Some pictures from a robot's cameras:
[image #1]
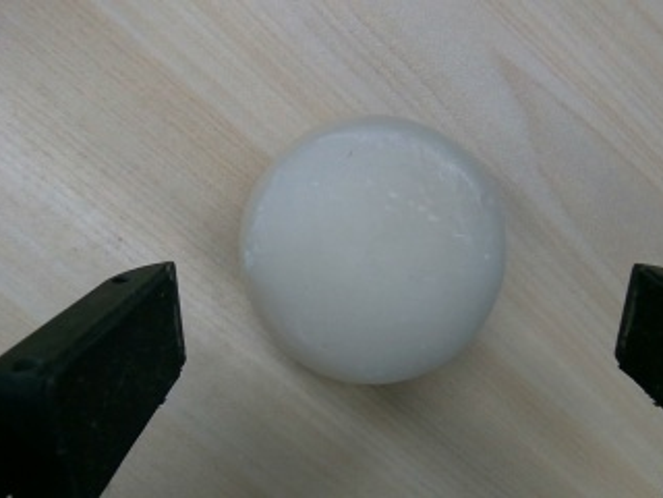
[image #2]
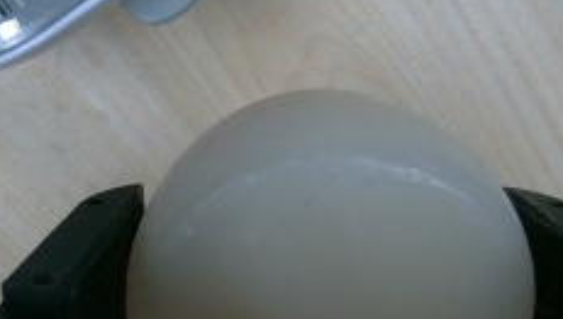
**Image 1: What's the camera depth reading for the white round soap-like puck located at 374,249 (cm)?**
10.1cm

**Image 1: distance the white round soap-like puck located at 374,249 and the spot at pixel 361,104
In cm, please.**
5.6cm

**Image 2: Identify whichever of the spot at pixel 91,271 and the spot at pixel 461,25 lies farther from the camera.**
the spot at pixel 461,25

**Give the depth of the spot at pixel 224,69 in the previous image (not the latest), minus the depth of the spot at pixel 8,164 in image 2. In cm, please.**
-3.7cm

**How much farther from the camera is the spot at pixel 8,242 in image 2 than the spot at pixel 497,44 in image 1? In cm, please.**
4.3cm

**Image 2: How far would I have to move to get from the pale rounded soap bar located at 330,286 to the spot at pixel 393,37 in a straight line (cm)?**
11.6cm

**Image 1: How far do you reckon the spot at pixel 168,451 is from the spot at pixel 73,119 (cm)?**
10.3cm

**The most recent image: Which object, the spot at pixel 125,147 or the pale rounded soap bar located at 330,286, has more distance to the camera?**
the spot at pixel 125,147

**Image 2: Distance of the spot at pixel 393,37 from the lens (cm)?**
17.2cm

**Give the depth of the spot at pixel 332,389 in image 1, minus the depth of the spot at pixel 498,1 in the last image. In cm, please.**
-2.9cm

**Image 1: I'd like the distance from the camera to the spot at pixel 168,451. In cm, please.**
14.3cm

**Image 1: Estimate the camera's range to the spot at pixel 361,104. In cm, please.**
13.6cm

